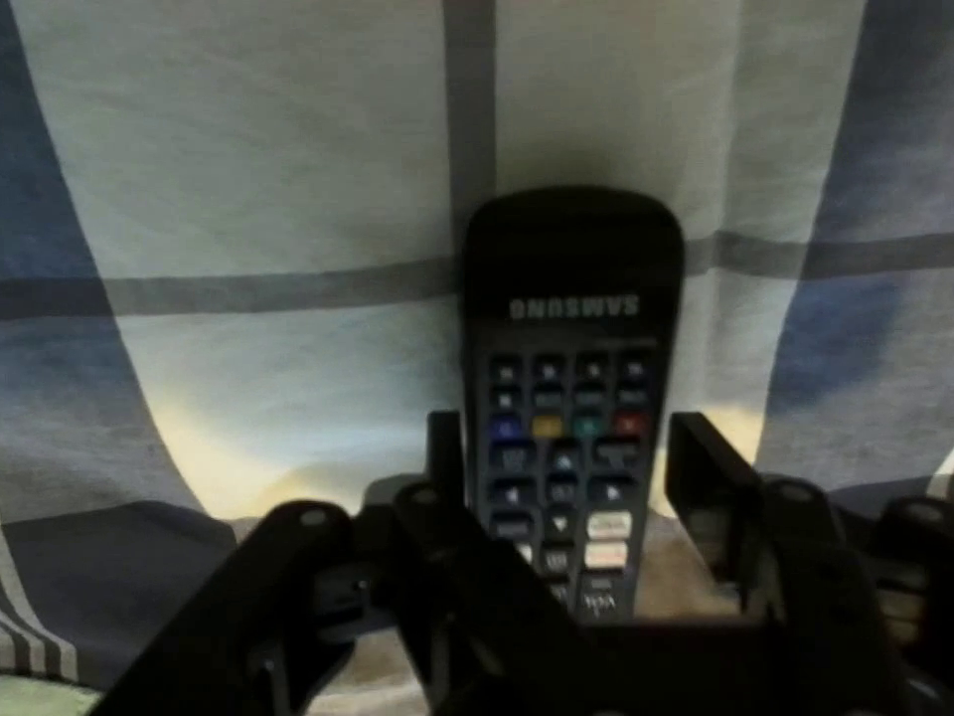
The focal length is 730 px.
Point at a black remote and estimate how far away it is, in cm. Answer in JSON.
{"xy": [573, 258], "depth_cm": 14.3}
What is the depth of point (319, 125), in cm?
14.0
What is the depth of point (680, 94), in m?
0.142
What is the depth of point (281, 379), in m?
0.174
